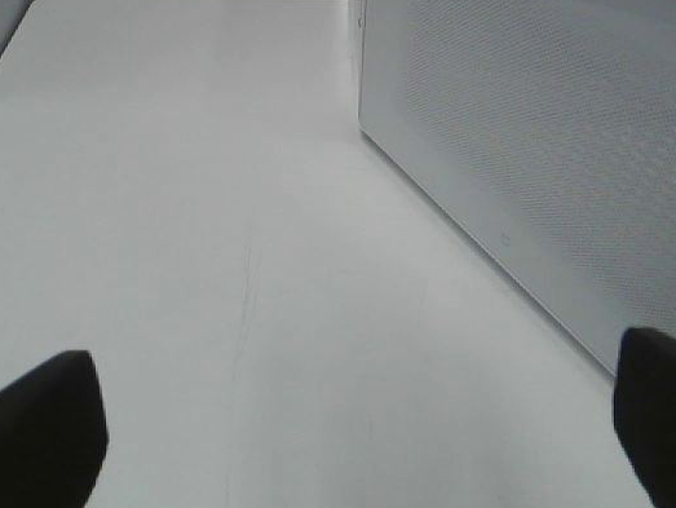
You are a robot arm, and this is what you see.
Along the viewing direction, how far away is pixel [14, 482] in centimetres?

about 9.6 centimetres

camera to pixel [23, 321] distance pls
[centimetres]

about 42.9 centimetres

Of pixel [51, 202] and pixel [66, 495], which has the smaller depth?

pixel [66, 495]

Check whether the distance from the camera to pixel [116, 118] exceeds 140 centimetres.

no

